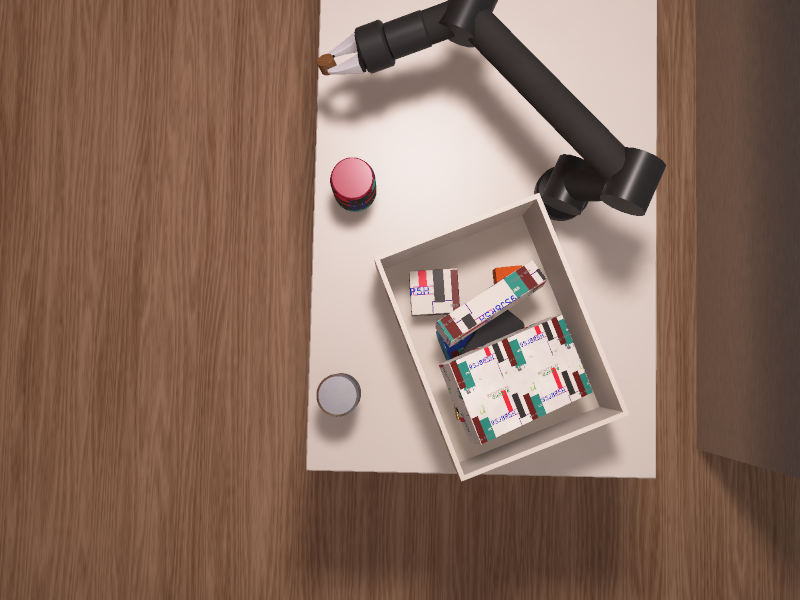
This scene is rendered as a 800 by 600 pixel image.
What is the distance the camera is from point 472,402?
144.9 centimetres

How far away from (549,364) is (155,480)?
1278 mm

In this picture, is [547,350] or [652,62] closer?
[547,350]

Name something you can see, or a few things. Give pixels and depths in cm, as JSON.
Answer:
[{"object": "can", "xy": [338, 394], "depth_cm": 149.9}, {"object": "jar", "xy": [353, 184], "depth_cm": 151.8}]

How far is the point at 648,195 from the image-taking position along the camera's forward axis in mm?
1344

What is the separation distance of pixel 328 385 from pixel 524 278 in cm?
38.6

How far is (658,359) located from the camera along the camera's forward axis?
234.3 cm

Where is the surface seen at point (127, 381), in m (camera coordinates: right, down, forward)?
(-0.732, 0.219, 2.331)

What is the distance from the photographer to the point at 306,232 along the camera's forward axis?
2.363 metres

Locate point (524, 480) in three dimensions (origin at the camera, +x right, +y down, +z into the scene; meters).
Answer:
(0.333, 0.482, 2.318)

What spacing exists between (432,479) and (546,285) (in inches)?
34.65

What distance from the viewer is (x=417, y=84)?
1651 millimetres

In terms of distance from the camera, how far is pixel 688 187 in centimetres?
237.7

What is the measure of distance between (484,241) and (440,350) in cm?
22.0

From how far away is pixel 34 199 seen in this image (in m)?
2.365

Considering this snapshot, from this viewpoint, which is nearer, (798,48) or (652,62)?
(652,62)

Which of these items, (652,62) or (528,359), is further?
(652,62)

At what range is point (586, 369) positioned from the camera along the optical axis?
1593 mm
